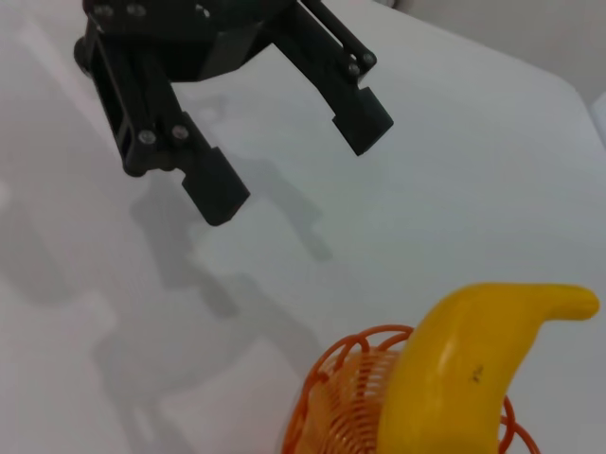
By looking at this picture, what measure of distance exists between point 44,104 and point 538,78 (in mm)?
452

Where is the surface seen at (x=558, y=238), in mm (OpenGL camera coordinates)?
(182, -8, -422)

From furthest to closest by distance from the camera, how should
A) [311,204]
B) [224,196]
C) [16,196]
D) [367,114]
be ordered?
[311,204] → [16,196] → [367,114] → [224,196]

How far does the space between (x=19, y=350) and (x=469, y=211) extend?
289mm

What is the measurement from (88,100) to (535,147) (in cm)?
35.2

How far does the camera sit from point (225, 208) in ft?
0.547

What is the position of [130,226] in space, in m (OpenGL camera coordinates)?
(-0.089, 0.001, -0.288)

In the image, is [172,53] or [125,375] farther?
[125,375]

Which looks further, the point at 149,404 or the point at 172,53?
the point at 149,404

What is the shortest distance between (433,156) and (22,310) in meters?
0.290

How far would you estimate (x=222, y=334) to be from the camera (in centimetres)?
27.3

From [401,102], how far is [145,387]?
0.297m

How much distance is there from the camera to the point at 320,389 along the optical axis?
0.245 m

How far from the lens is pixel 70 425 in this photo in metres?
0.226

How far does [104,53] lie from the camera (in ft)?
0.552

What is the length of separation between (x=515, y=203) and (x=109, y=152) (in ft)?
0.940

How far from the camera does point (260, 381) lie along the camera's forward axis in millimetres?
267

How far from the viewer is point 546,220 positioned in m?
0.430

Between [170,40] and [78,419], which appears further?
[78,419]

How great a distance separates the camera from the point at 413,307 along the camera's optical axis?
329 millimetres

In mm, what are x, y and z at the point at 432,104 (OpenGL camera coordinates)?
(99, 100, -463)

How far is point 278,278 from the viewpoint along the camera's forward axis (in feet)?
0.999

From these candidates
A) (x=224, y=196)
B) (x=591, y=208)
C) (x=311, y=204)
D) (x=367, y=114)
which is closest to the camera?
(x=224, y=196)
